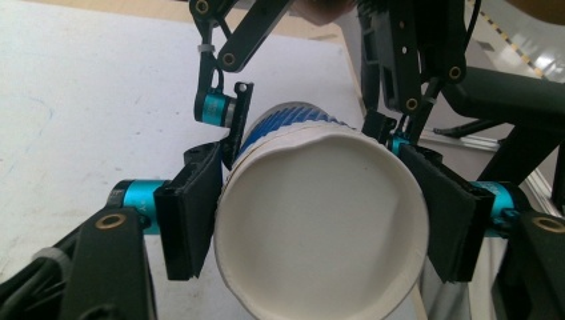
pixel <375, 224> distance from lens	3 inches
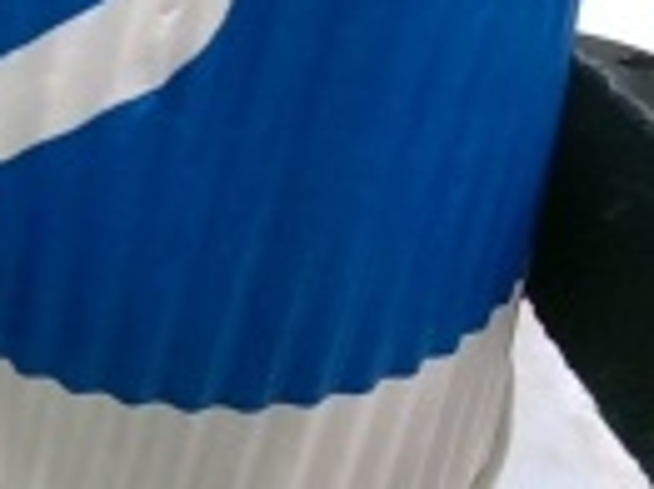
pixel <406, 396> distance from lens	4 inches
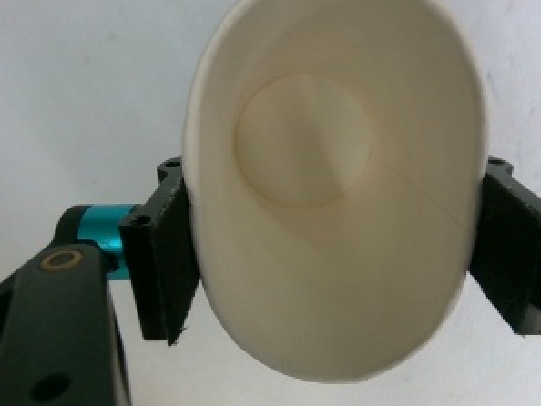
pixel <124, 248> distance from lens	3 inches
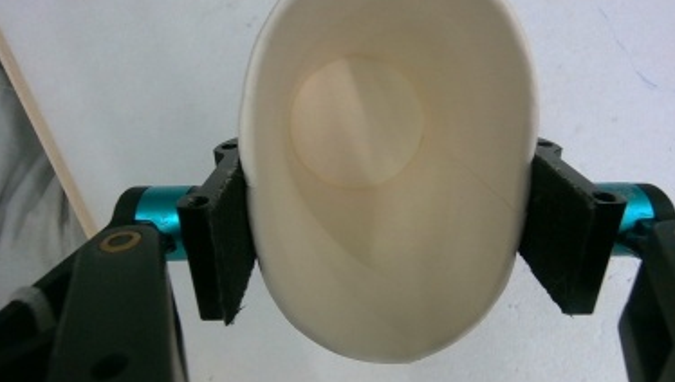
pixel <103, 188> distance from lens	8 inches
